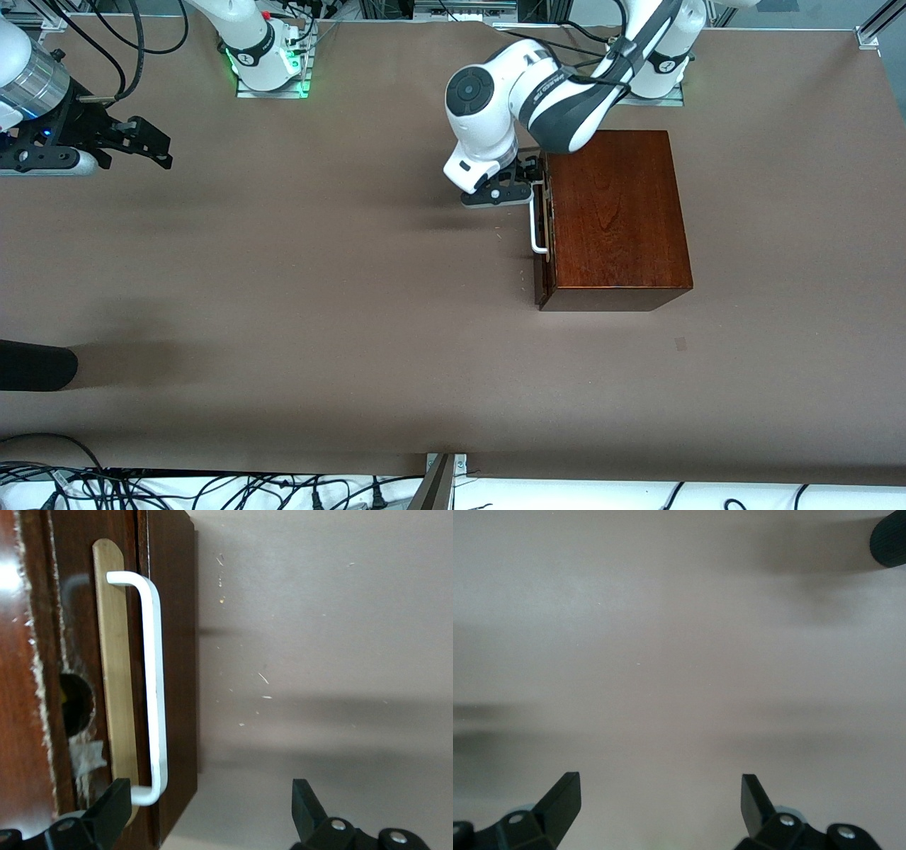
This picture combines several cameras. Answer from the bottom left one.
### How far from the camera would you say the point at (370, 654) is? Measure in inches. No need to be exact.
12 in

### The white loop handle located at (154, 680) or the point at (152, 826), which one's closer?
the white loop handle located at (154, 680)

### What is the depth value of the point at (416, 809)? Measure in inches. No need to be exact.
12 in

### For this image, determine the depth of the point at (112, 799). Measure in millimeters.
129 mm

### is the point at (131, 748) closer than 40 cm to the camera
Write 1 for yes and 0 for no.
1

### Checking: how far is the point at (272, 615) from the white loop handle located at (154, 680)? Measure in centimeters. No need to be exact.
18 cm

